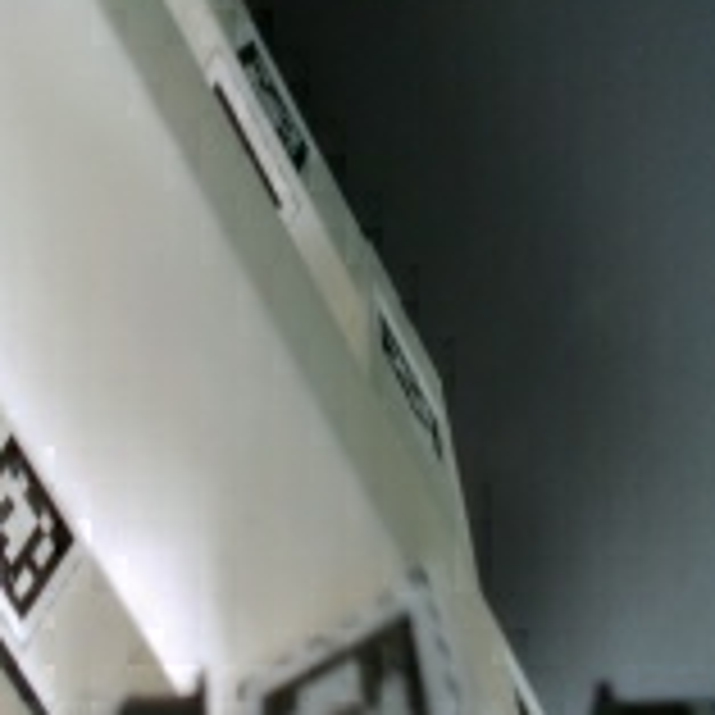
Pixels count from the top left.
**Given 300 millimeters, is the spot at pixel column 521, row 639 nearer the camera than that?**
yes

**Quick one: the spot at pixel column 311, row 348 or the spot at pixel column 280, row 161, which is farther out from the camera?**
spot at pixel column 280, row 161

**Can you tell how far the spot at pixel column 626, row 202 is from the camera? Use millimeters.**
188

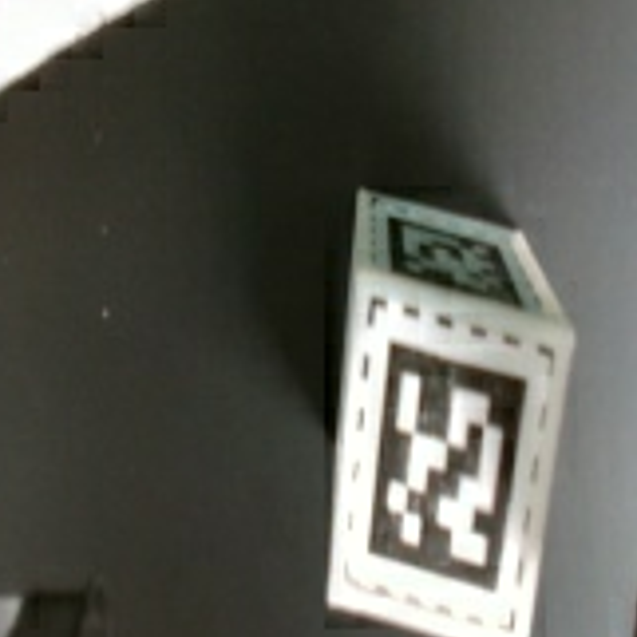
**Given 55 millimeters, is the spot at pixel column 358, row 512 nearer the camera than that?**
no

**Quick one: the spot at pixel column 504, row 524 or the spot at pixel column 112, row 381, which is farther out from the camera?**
spot at pixel column 112, row 381

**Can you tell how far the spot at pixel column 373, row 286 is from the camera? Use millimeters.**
88

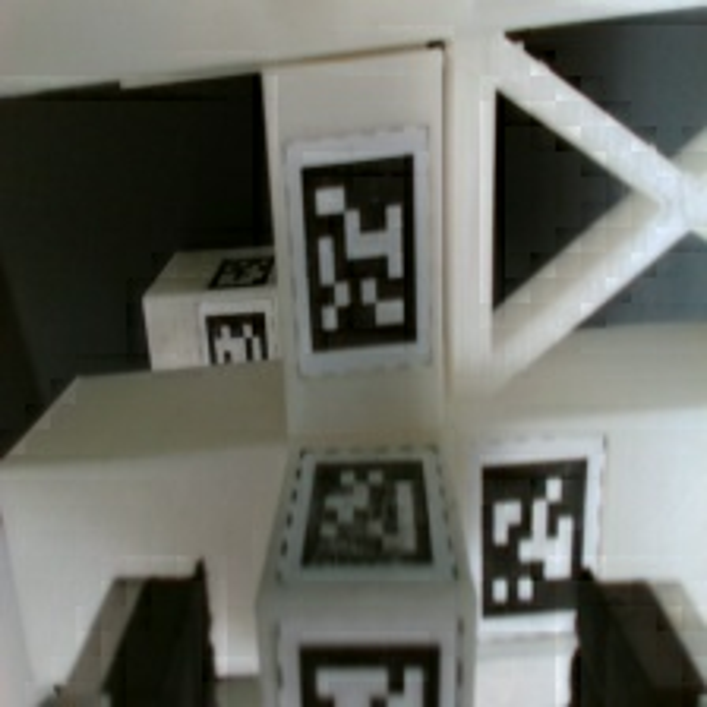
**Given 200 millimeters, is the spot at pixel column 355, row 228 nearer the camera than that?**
yes

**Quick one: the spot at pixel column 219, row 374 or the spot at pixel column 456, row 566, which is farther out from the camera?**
spot at pixel column 219, row 374

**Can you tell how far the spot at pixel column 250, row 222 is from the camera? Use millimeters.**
189

